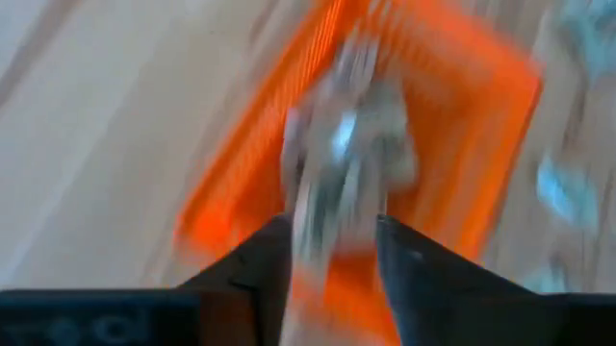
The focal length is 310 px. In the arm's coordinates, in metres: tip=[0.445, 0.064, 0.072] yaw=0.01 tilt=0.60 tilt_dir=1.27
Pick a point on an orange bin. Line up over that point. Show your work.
Orange bin: at (472, 80)
Going straight down, the gripper lands at: (319, 233)
Gap right in the picture ≈ 0.089 m
Gap up in the picture ≈ 0.085 m
Picture right, in the arm's axes = (cos(yaw), sin(yaw)) = (cos(0.01), sin(0.01)) = (1.000, 0.010)
Picture up, in the arm's axes = (-sin(yaw), cos(yaw)) = (-0.010, 1.000)
Move = gap right × picture right + gap up × picture up = 0.089 × (1.000, 0.010) + 0.085 × (-0.010, 1.000) = (0.088, 0.086) m
New position = tip + move = (0.445, 0.064) + (0.088, 0.086) = (0.533, 0.150) m
Distance to move = √(0.088² + 0.086²) = 0.123 m
Lined up before the move (within 0.02 m)? 0.123 ≥ 0.02, so no
